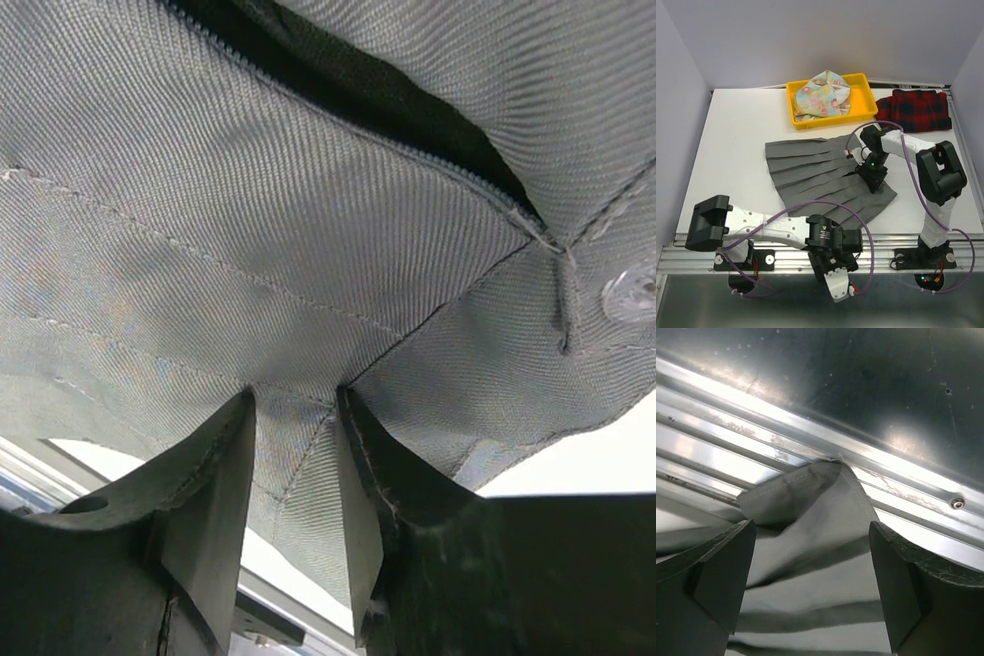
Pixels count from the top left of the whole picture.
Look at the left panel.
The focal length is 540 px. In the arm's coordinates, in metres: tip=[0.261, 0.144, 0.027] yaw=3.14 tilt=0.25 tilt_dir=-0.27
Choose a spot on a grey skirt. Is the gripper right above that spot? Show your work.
Grey skirt: at (148, 205)
Where the gripper would land: (295, 402)
Error right in the image ≈ -0.027 m
Error up in the image ≈ 0.061 m
Image right, in the arm's axes = (cos(yaw), sin(yaw)) = (cos(3.14), sin(3.14)) = (-1.000, 0.002)
Image up, in the arm's axes = (-sin(yaw), cos(yaw)) = (-0.002, -1.000)
Move = error right * image right + error up * image up = -0.027 * (-1.000, 0.002) + 0.061 * (-0.002, -1.000) = (0.027, -0.061) m
Target = tip + move = (0.261, 0.144) + (0.027, -0.061) = (0.288, 0.083) m
Distance to move = sqrt(0.027^2 + (-0.061)^2) = 0.067 m
Lined up (within 0.02 m)? 0.067 >= 0.02, so no
